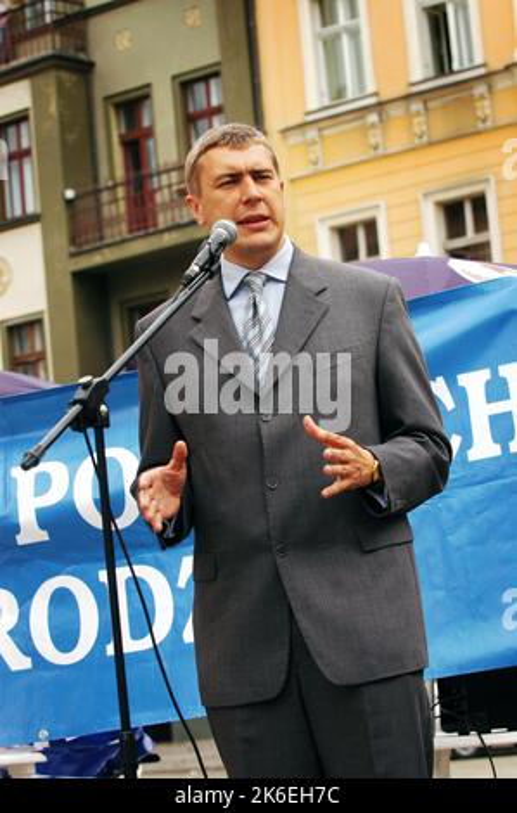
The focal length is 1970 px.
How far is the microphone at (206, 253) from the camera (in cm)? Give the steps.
Edge pixels: (232, 221), (185, 286)
Real size across the view ≈ 17.0 cm
Apparent size = √((232 − 185)² + (286 − 221)²) = 80 px
Distance = focal length × real size ÷ apparent size = 1970 × 17.0 ÷ 80 = 418.6 cm
